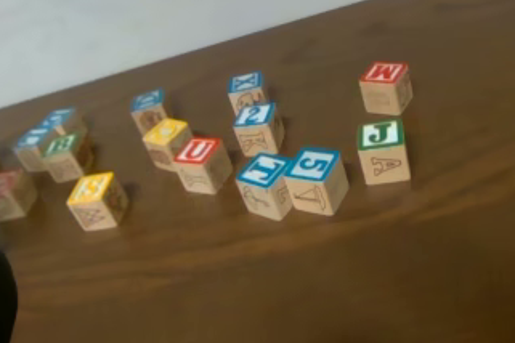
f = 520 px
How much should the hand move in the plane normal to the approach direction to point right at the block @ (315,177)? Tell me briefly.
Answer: The gripper should go 27 mm right and 107 mm down.
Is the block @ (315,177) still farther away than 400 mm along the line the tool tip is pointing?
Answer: No
